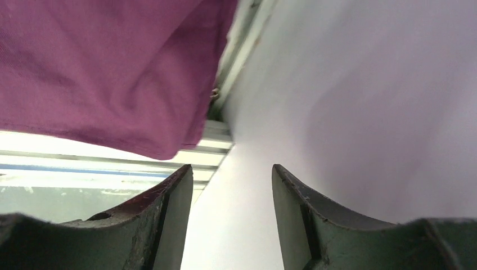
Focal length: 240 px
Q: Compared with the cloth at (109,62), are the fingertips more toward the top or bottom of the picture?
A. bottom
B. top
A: A
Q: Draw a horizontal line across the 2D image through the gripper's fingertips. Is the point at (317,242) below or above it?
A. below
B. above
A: A
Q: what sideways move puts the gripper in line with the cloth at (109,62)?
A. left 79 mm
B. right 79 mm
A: A
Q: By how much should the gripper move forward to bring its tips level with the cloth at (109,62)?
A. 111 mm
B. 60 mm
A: B
